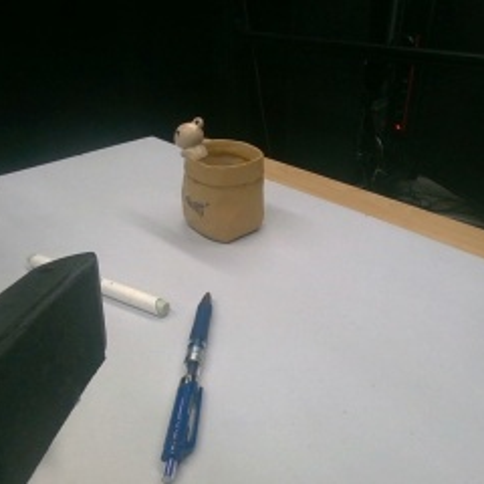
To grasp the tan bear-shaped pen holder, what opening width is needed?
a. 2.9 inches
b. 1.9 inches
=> a
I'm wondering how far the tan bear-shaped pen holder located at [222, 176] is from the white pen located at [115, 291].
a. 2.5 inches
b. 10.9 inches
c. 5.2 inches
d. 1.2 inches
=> c
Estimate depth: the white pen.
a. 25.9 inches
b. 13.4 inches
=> b
